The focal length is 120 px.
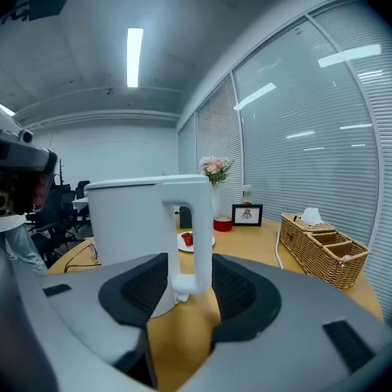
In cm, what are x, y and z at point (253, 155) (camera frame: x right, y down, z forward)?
(55.5, -39.5, 104.1)

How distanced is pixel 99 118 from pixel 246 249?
371.7cm

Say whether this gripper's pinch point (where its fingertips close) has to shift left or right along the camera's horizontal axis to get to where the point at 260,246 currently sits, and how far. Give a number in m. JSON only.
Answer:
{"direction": "right", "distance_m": 0.248}

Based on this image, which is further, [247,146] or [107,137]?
[107,137]

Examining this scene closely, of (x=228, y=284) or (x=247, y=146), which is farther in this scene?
(x=247, y=146)

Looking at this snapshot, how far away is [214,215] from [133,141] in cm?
314.8

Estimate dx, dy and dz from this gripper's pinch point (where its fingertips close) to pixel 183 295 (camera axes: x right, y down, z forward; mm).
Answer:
(-4, 132, 72)

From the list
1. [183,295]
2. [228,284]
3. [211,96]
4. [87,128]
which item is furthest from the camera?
[87,128]

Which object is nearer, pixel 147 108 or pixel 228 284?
pixel 228 284

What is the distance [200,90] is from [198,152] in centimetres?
117.4

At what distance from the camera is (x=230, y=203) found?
53.64 inches

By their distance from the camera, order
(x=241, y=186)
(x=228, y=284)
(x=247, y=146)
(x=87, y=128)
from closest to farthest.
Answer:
(x=228, y=284) → (x=247, y=146) → (x=241, y=186) → (x=87, y=128)

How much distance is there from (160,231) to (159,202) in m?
0.035

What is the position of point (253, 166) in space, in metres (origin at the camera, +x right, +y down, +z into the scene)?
(0.554, -0.284, 1.057)

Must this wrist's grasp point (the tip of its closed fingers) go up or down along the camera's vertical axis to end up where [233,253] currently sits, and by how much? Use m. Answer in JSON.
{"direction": "down", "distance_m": 0.128}

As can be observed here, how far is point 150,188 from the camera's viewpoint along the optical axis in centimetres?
12.8

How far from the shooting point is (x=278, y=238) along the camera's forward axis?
1.255ft

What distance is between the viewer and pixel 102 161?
2.422m

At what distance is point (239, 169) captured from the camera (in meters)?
1.212

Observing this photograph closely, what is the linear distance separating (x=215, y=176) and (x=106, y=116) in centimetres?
328.5

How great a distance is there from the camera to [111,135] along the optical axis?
2464 mm

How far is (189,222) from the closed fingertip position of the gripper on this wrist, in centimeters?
46.1

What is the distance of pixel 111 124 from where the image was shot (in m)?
2.431

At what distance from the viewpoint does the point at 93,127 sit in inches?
87.97

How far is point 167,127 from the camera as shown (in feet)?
9.862

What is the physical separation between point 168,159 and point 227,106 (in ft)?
7.080

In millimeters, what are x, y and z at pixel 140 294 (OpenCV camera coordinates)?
(-37, 68, 60)
